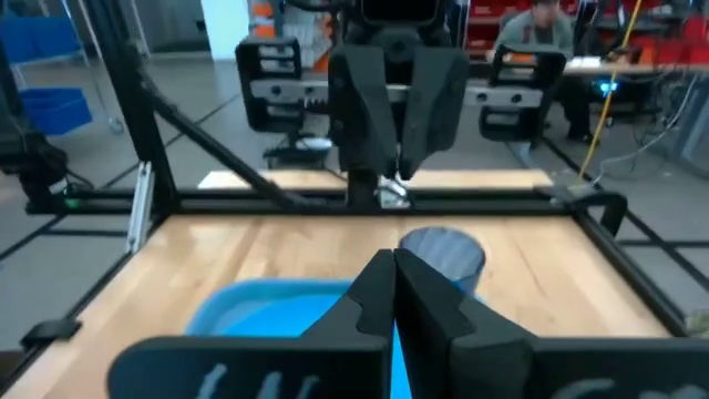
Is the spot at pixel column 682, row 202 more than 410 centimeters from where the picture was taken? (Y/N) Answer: N
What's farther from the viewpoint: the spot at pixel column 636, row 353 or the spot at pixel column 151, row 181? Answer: the spot at pixel column 151, row 181
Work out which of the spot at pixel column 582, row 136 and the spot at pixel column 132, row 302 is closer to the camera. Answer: the spot at pixel column 132, row 302
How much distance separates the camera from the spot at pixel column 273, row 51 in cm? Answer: 22.4 centimeters
